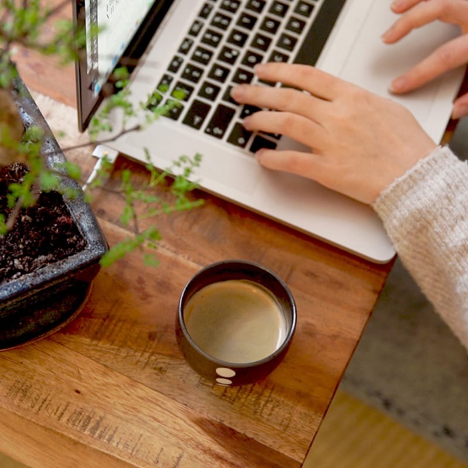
**Can you estimate how long the laptop key at (220, 121) is?**
~0.03 m

**How far is the dark ceramic cup at (235, 322) away from the laptop key at (220, 121)?**
~0.19 m

**Please work out how wide the cup rim at (240, 364) is.**
~0.09 m

**Edge to edge, how wide is the coffee at (235, 320)?**
~0.08 m

